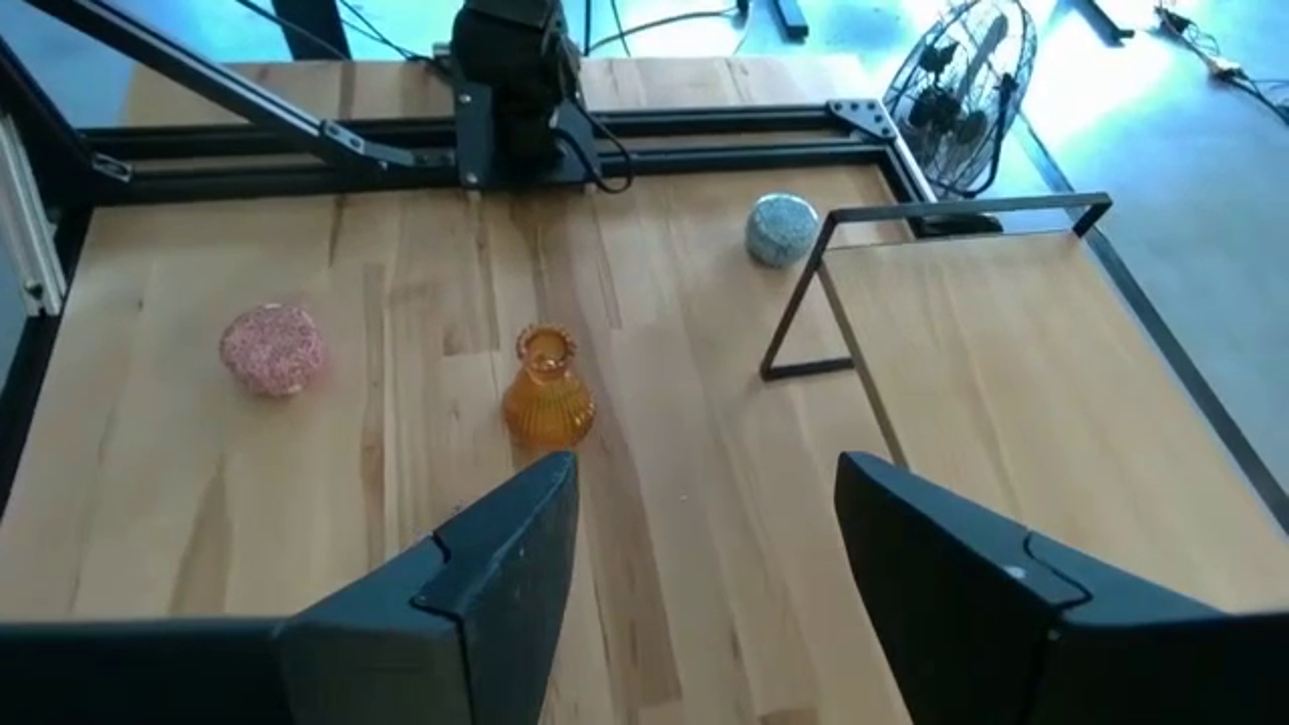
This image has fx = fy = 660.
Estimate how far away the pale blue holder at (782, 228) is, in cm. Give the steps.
Physical size ≈ 6.9 cm
Edges: (768, 267), (793, 194)
Size in the image = sqrt((793 - 768)^2 + (267 - 194)^2) = 77 px
Distance = focal length * physical size / size in the image = 660 * 6.9 / 77 = 59.1 cm
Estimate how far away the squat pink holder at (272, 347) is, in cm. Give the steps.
Physical size ≈ 6.7 cm
Edges: (251, 308), (294, 393)
Size in the image = sqrt((294 - 251)^2 + (393 - 308)^2) = 95 px
Distance = focal length * physical size / size in the image = 660 * 6.7 / 95 = 46.5 cm
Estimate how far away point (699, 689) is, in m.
0.408
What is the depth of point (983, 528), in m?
0.076
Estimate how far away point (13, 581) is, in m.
0.390
